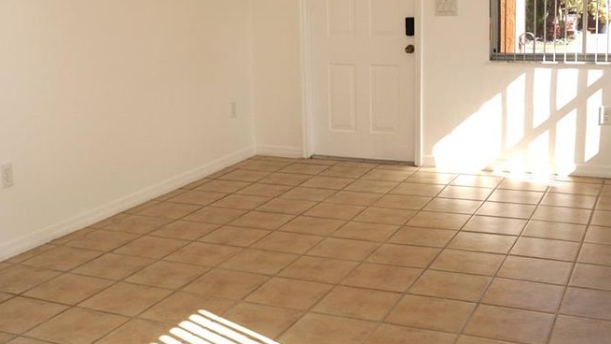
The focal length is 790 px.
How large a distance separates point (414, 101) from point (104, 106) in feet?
7.90

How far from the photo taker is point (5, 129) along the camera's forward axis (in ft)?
13.9

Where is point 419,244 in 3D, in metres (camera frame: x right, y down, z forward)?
(0.62, 0.39, 4.33)

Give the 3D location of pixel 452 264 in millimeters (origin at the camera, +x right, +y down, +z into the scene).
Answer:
(739, 457, 4008)

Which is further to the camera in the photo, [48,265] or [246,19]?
[246,19]

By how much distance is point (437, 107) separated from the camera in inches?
236

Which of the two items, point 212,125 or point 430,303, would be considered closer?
point 430,303

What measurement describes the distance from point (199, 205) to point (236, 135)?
131 cm

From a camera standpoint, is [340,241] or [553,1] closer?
[340,241]

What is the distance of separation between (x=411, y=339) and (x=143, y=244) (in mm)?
1862

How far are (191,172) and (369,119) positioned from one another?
151 centimetres

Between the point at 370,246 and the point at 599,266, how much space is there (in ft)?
3.82

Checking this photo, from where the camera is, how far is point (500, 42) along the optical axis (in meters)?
5.74

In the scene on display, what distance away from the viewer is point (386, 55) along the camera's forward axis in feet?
20.3

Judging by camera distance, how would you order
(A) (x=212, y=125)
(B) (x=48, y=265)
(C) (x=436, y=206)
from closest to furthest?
(B) (x=48, y=265), (C) (x=436, y=206), (A) (x=212, y=125)

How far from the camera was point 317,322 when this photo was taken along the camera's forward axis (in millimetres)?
3379

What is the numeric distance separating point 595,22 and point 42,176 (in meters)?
3.77

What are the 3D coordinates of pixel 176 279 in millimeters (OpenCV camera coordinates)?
(-627, 522, 3910)

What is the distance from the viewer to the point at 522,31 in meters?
5.65

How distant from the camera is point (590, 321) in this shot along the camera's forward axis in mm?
3297

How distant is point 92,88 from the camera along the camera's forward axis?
482 centimetres

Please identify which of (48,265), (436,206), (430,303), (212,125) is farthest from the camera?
(212,125)

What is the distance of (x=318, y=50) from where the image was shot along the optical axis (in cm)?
641
